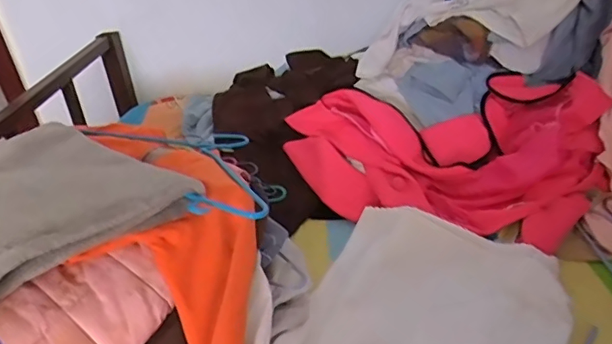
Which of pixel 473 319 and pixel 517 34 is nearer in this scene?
pixel 473 319

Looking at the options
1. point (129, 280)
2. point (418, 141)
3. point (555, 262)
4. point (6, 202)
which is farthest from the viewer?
point (418, 141)

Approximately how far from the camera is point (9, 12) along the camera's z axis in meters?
1.298

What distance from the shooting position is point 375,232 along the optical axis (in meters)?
0.811

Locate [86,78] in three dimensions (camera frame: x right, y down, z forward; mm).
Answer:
(-542, -230, 1295)

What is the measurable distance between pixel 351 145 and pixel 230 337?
53.0 centimetres

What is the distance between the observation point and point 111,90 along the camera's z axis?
4.339 feet

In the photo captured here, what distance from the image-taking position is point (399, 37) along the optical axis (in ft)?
4.092

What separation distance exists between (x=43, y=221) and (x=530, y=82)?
101.9cm

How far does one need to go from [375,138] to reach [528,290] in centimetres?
40.4

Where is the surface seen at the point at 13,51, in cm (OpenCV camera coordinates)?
(-74.9, -30.8, 134.7)

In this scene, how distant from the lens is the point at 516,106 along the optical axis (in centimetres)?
105.3

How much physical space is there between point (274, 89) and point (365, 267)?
0.661m

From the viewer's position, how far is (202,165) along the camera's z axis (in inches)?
25.90

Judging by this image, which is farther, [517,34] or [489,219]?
[517,34]

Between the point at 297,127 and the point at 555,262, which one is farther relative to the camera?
the point at 297,127

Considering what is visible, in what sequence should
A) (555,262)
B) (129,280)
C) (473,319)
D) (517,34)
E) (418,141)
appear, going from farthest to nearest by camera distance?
(517,34) → (418,141) → (555,262) → (473,319) → (129,280)

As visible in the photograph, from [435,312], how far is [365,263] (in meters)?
0.123

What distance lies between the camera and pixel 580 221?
804 mm

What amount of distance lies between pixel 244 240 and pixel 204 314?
0.333ft

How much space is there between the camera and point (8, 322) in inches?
17.31

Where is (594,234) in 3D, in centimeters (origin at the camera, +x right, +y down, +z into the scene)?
(43.7, 9.4, 78.8)

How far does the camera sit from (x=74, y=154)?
0.600 metres
